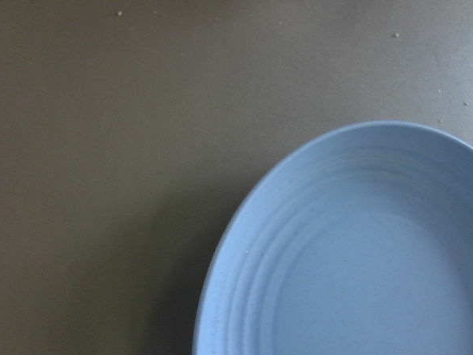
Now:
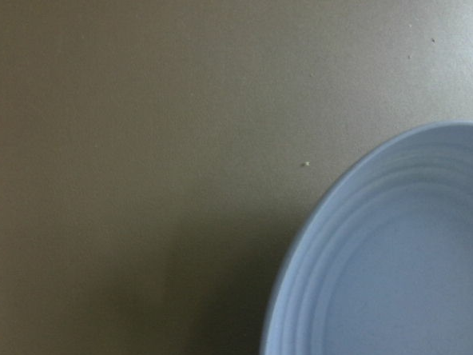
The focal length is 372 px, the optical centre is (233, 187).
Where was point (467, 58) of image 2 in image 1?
out of view
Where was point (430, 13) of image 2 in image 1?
[462, 76]
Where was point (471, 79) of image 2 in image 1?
out of view
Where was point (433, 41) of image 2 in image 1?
[466, 103]
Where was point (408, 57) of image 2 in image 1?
[440, 120]
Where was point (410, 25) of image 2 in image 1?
[441, 90]
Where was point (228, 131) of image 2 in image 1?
hidden
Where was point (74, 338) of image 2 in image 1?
out of view
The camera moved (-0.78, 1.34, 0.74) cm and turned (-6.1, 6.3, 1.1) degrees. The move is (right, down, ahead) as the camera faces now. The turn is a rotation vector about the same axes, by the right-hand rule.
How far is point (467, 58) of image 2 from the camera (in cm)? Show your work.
In image 1: out of view, so can't triangulate
Depth by eye ≈ 27.3 cm
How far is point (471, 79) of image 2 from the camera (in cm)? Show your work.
In image 1: out of view, so can't triangulate
Depth by eye ≈ 27.3 cm
